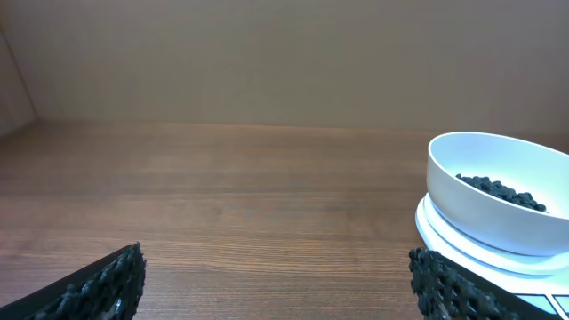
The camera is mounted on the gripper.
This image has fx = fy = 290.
what's the in-plane offset to the scale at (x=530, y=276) from the tool tip's line
Answer in mm. Number only. Positive means right and up.
[231, -143]

Give the horizontal offset in the image from the fingertips to the white bowl at (x=526, y=231). Answer in mm. Number only. Positive means right.
204

Along the tool's pointing axis, how far past the tip is the scale? Answer in mm. Number only.
123

Tell me the along-axis distance from the gripper's tips to the white bowl at (x=526, y=231). Answer in mm. Number only.
120

